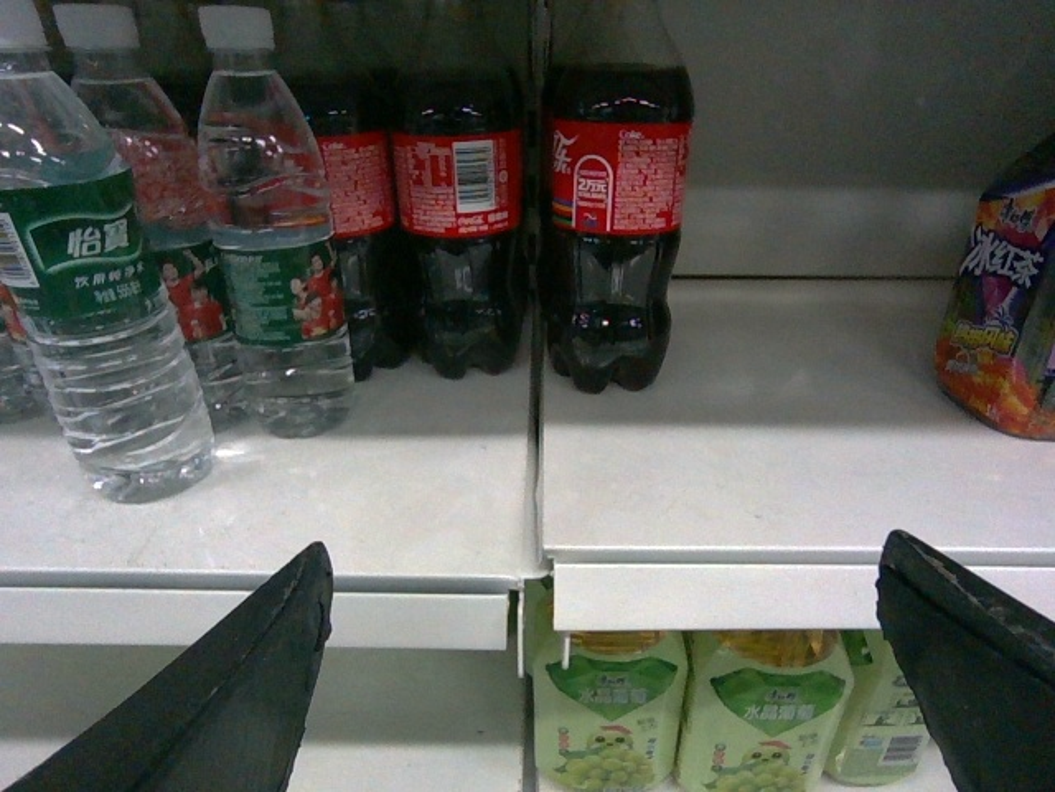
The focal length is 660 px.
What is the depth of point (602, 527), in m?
0.310
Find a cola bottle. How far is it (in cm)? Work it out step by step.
Position in the image: (620, 99)
Edges: (553, 191), (681, 200)
Size in the image = sqrt((681 - 553)^2 + (200 - 191)^2) = 128 px
Real size: about 7.3 cm
Depth = focal length * real size / size in the image = 660 * 7.3 / 128 = 37.6 cm
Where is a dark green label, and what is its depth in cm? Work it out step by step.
Position in the image: (287, 297)
Edges: (231, 299), (341, 290)
Size in the image = sqrt((341 - 231)^2 + (299 - 290)^2) = 110 px
Real size: about 5.7 cm
Depth = focal length * real size / size in the image = 660 * 5.7 / 110 = 34.2 cm
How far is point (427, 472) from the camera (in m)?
0.364
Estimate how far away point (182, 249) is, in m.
0.341
